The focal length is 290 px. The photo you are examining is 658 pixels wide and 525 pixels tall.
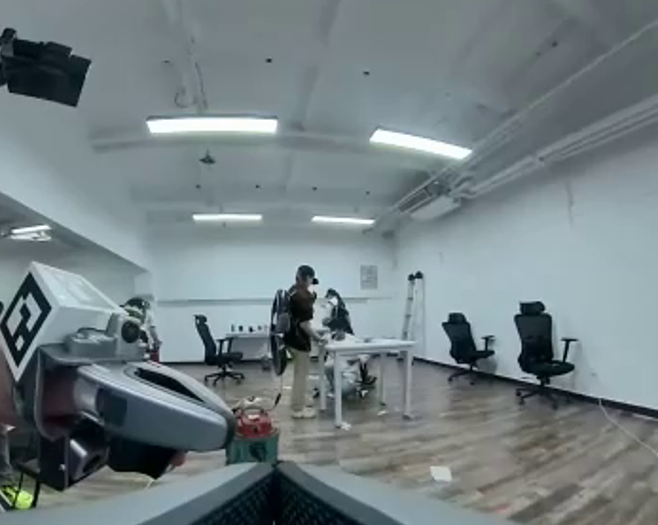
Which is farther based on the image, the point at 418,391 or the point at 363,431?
the point at 418,391

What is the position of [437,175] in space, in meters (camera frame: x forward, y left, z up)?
(4.064, -1.502, 1.232)

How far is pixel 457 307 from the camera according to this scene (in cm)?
472.5

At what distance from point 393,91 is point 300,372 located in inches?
132.17

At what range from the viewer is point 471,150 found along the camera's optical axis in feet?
10.50

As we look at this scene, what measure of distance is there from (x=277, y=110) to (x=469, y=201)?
317.0cm

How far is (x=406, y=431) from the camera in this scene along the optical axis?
2.23m

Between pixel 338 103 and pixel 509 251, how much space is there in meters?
2.93

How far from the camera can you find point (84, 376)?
0.14m

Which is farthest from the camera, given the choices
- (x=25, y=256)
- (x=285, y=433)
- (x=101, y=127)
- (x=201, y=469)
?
(x=25, y=256)

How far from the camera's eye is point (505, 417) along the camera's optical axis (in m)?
2.39

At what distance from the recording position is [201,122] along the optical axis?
2441mm

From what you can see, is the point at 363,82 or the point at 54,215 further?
the point at 363,82

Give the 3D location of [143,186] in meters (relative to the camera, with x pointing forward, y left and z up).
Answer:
(4.382, 3.090, 1.435)

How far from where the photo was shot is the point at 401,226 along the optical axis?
6507 millimetres

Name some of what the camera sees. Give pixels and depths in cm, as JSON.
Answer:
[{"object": "vacuum cleaner", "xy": [253, 431], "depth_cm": 138.7}]

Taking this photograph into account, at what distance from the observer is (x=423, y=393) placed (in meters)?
3.46

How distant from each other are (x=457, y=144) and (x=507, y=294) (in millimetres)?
2093
